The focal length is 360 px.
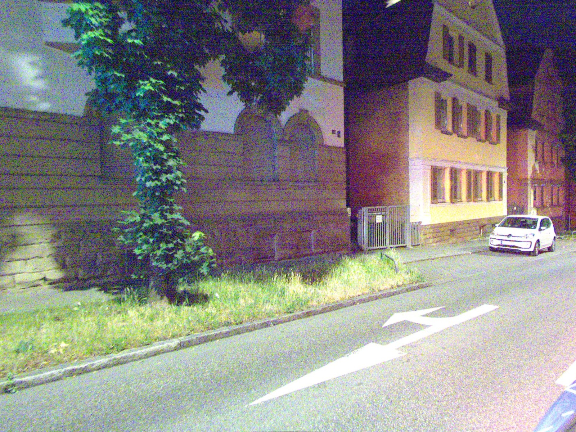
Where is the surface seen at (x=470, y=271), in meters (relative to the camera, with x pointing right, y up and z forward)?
(4.79, -1.39, 9.35)

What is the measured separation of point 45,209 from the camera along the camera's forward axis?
20.8ft

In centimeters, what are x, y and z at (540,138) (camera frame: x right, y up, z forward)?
(1738, 517, 2441)

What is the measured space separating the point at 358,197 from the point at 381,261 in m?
8.62

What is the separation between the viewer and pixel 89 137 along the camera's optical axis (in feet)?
22.0

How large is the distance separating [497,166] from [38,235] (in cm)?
2076

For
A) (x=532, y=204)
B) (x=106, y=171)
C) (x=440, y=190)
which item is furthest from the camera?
(x=532, y=204)

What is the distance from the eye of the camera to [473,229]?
1751 cm

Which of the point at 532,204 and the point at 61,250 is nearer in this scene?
the point at 61,250

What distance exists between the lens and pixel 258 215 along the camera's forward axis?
9235mm

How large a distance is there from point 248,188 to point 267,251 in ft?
5.63

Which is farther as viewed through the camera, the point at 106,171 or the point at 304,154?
the point at 304,154

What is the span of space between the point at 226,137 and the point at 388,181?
9.41 meters

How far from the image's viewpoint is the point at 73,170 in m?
6.61

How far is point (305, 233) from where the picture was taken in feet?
34.3

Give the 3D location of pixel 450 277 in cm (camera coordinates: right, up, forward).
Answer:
(389, -140, 853)

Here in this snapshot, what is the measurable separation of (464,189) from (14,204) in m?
17.3

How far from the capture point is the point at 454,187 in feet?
52.6

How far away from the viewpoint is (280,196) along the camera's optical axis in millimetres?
9764

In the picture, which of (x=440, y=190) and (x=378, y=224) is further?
(x=440, y=190)

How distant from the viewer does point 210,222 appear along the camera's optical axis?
8319 millimetres

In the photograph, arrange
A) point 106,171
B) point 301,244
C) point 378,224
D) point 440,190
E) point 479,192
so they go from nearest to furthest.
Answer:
1. point 106,171
2. point 301,244
3. point 378,224
4. point 440,190
5. point 479,192

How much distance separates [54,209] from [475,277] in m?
8.90
